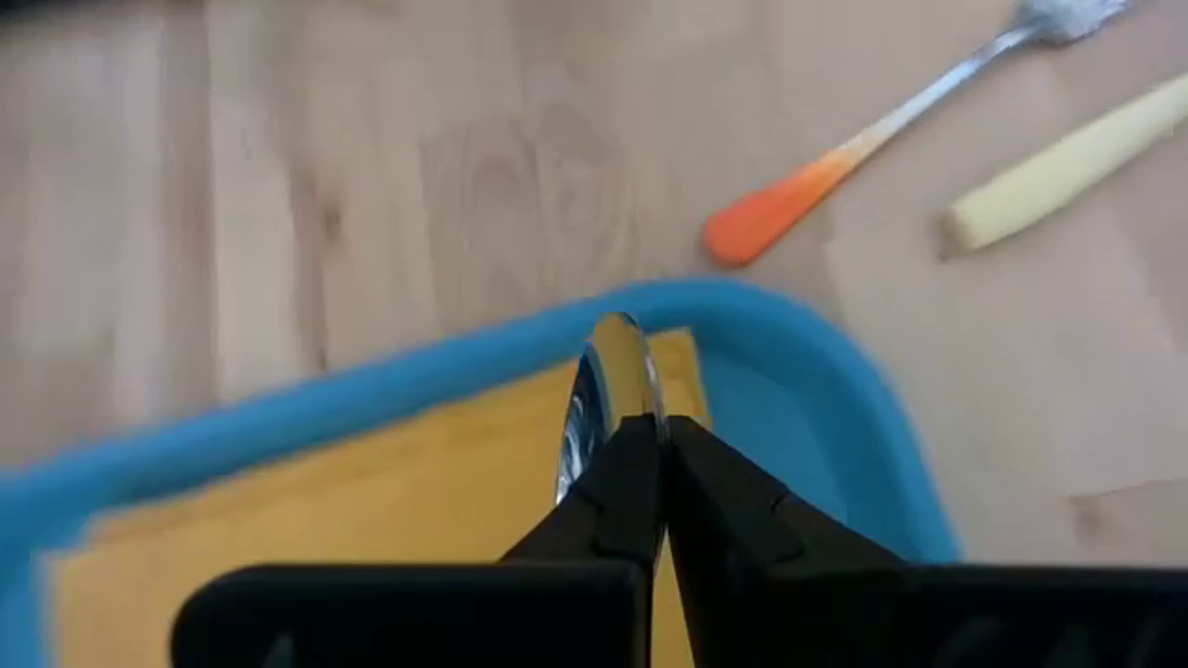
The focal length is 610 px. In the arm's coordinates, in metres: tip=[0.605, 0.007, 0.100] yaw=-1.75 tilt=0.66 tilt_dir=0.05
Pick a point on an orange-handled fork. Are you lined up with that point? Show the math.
Orange-handled fork: pixel (748, 225)
Going straight down, the gripper lands at: (677, 475)
Error right in the image ≈ 0.029 m
Error up in the image ≈ 0.088 m
Image right, in the arm's axes = (cos(yaw), sin(yaw)) = (cos(-1.75), sin(-1.75)) = (-0.178, -0.984)
Image up, in the arm's axes = (-sin(yaw), cos(yaw)) = (0.984, -0.178)
Move = error right × image right + error up × image up = 0.029 × (-0.178, -0.984) + 0.088 × (0.984, -0.178) = (0.081, -0.044) m
Goal = tip + move = (0.605, 0.007) + (0.081, -0.044) = (0.686, -0.037) m
Distance to move = √(0.081² + (-0.044)²) = 0.092 m
Lined up (within 0.02 m)? 0.092 ≥ 0.02, so no
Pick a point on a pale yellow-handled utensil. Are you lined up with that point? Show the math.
Pale yellow-handled utensil: pixel (1033, 188)
Going straight down, the gripper lands at: (677, 475)
Error right in the image ≈ 0.123 m
Error up in the image ≈ 0.094 m
Image right, in the arm's axes = (cos(yaw), sin(yaw)) = (cos(-1.75), sin(-1.75)) = (-0.178, -0.984)
Image up, in the arm's axes = (-sin(yaw), cos(yaw)) = (0.984, -0.178)
Move = error right × image right + error up × image up = 0.123 × (-0.178, -0.984) + 0.094 × (0.984, -0.178) = (0.071, -0.138) m
Goal = tip + move = (0.605, 0.007) + (0.071, -0.138) = (0.676, -0.131) m
Distance to move = √(0.071² + (-0.138)²) = 0.155 m
Lined up (within 0.02 m)? 0.155 ≥ 0.02, so no
